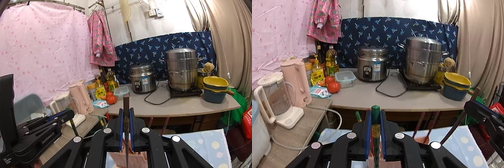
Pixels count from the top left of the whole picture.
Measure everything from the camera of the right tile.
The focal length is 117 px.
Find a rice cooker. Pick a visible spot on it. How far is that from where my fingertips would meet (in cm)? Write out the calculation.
Where the fingertips would meet: pixel (375, 112), depth: about 13.1 cm
Rice cooker: pixel (373, 65), depth: about 84.7 cm
Ahead = object depth - fingertip depth = 84.7 - 13.1 = 71.6 cm
Right of the fingertips: about -1.9 cm
Down from the fingertips: about -15.9 cm
Total distance = sqrt(ahead^2 + right^2 + down^2) = sqrt(71.6^2 + (-1.9)^2 + (-15.9)^2) = 73.4 cm
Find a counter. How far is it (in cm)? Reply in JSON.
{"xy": [413, 99], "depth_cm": 71.3}
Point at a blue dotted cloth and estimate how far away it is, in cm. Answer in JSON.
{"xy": [461, 149], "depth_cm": 35.9}
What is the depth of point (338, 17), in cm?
88.5
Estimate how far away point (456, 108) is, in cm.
62.3
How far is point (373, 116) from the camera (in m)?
0.12
